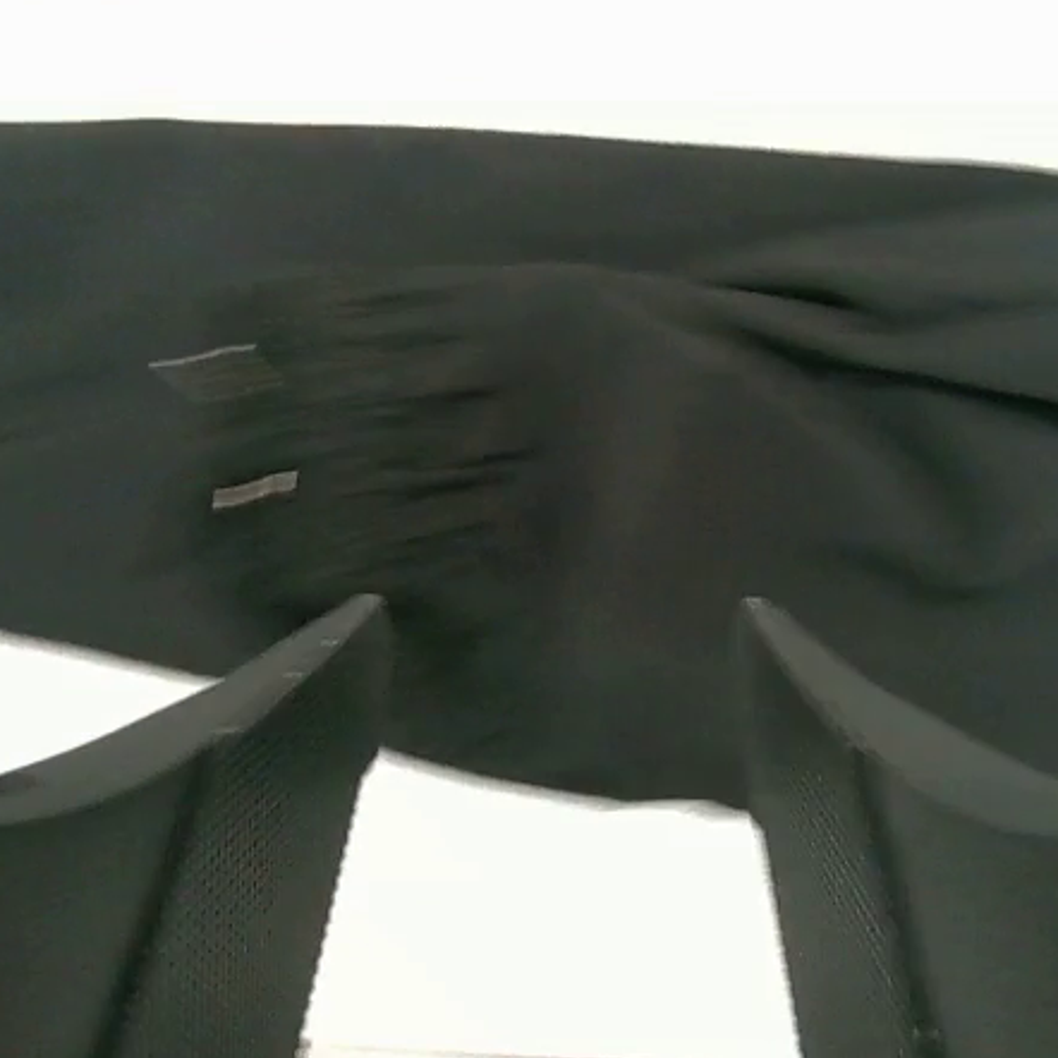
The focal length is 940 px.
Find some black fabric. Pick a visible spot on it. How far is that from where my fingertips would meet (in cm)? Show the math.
Where the fingertips would meet: pixel (559, 621), depth ≈ 14.9 cm
Black fabric: pixel (575, 393), depth ≈ 29.7 cm
Ahead = object depth - fingertip depth = 29.7 - 14.9 = 14.8 cm
Right of the fingertips ≈ -0.1 cm
Down from the fingertips ≈ -5.6 cm
Straight-line distance = √(ahead² + right² + down²) = √(14.8² + (-0.1)² + (-5.6)²) = 15.8 cm
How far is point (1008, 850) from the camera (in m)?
0.056
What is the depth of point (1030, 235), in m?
0.287
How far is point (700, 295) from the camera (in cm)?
29.2
